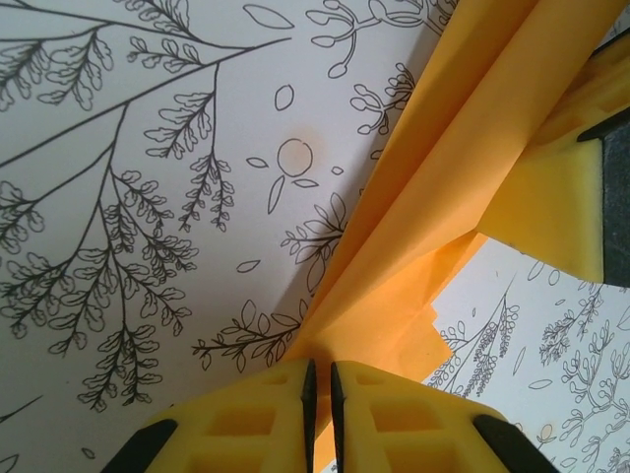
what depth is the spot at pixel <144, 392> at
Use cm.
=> Approx. 8.4 centimeters
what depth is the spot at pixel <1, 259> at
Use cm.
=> Approx. 7.0 centimeters
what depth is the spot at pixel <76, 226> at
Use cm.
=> Approx. 7.4 centimeters
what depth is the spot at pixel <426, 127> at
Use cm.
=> Approx. 10.3 centimeters
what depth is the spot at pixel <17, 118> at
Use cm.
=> Approx. 6.8 centimeters
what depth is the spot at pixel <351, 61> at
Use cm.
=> Approx. 9.5 centimeters
